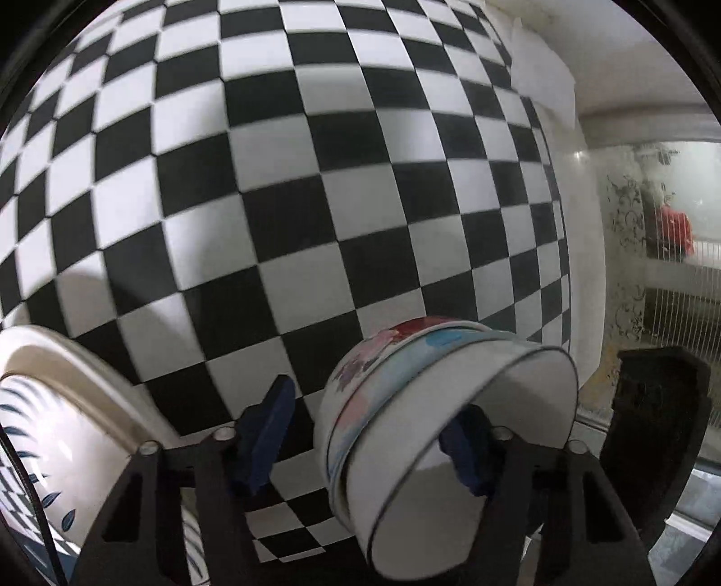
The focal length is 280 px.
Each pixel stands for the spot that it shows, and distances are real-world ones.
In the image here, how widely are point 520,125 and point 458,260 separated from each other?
15.4cm

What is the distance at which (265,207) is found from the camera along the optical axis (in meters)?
0.127

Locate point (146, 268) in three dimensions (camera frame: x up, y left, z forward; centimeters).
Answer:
(1.8, 11.1, 10.9)

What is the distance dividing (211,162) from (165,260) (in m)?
0.056

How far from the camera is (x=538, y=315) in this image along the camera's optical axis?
0.214m

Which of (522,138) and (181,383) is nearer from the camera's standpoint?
(181,383)

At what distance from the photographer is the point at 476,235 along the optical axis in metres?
0.174

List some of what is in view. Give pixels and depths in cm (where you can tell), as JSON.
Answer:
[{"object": "checkered mat", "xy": [316, 180], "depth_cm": 13.3}, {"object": "leaf-patterned plate", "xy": [45, 428]}, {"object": "glass door", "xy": [654, 271]}, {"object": "white paper sheet", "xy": [541, 68]}]

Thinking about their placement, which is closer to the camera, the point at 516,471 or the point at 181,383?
the point at 516,471

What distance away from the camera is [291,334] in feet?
0.466

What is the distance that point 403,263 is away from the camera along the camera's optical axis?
6.21 inches

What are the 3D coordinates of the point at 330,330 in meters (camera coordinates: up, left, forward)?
(-0.015, 0.017, 0.149)

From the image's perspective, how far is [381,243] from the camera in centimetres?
15.1

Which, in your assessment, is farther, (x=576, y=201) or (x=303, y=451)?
(x=576, y=201)

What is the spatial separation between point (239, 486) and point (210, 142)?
0.498 ft

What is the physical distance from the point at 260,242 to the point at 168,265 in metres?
0.051

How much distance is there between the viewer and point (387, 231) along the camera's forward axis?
0.151m

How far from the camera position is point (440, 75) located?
146 mm
